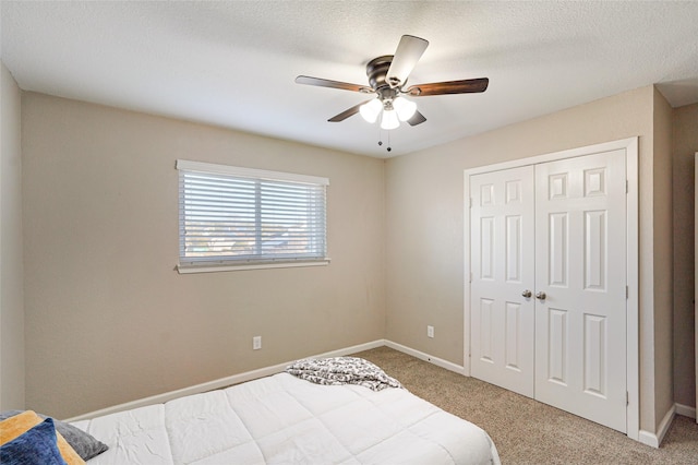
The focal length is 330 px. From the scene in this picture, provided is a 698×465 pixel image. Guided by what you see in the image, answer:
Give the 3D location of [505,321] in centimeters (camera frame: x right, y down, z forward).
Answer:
(151, 86, 317)

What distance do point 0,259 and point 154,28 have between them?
1646 mm

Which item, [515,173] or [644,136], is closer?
[644,136]

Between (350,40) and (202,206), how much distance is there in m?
2.10

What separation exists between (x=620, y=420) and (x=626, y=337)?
2.05ft

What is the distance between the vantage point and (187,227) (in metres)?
3.06

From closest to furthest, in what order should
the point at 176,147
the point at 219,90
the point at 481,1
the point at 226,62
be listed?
the point at 481,1
the point at 226,62
the point at 219,90
the point at 176,147

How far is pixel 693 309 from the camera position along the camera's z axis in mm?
2619

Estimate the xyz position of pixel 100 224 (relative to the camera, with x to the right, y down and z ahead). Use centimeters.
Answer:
(-199, -7, 265)

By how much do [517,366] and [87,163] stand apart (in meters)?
4.07

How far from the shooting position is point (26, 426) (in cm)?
115

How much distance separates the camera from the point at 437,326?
382cm

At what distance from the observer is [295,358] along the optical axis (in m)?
3.69

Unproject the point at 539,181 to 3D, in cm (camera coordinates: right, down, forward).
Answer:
(168, -45, 291)

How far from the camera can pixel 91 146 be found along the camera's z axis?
2.61m

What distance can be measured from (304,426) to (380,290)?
294 cm

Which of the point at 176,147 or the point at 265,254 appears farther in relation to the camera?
the point at 265,254

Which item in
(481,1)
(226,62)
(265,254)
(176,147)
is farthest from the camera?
(265,254)

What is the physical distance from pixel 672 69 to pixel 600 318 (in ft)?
5.79

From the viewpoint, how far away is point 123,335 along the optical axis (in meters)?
2.72

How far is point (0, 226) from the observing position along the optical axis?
6.47ft

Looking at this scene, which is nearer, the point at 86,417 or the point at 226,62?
the point at 226,62

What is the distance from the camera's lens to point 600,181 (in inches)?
101
